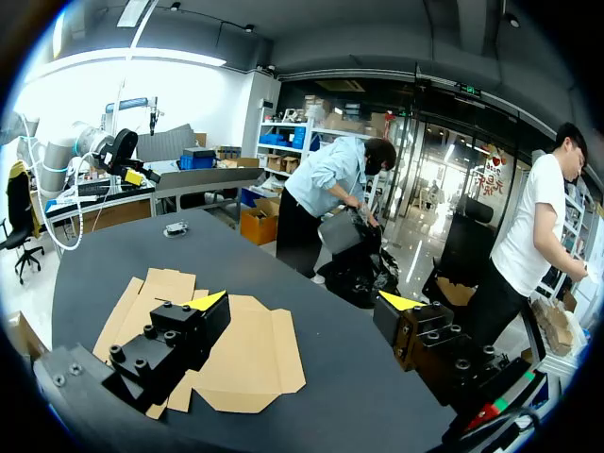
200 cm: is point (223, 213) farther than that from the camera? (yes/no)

yes

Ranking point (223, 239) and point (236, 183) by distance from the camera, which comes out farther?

Point (236, 183) is farther.

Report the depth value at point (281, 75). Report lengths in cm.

Point (281, 75) sits about 321 cm away.

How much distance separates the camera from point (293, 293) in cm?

Its depth is about 46 cm.

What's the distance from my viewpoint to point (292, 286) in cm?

Estimated at 49 cm.

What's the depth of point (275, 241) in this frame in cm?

It's 233 cm away.

